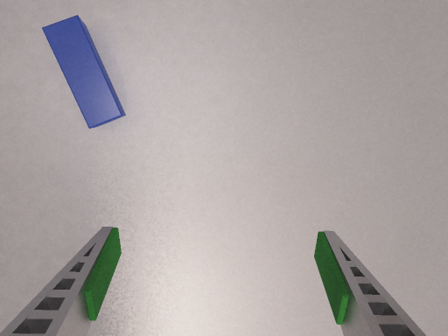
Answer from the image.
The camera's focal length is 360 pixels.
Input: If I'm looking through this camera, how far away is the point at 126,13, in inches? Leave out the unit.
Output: 9.9
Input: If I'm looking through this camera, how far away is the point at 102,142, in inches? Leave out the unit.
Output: 10.3
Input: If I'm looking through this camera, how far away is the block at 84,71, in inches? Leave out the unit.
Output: 8.9
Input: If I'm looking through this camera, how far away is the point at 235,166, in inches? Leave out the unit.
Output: 11.1
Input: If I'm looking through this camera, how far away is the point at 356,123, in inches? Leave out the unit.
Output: 11.6
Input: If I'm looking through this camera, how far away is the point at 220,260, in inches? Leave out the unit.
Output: 11.5
